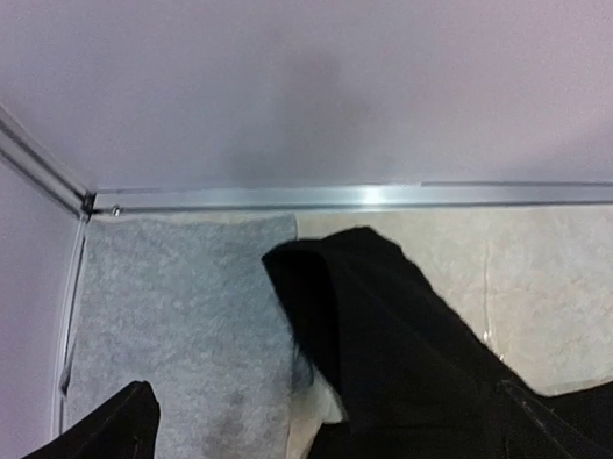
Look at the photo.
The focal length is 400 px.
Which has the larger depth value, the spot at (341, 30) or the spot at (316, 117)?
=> the spot at (316, 117)
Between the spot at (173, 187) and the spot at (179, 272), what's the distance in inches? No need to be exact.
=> 4 inches
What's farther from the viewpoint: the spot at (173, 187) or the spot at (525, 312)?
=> the spot at (173, 187)
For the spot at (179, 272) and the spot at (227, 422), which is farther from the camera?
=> the spot at (179, 272)
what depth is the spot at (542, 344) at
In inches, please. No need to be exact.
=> 13 inches
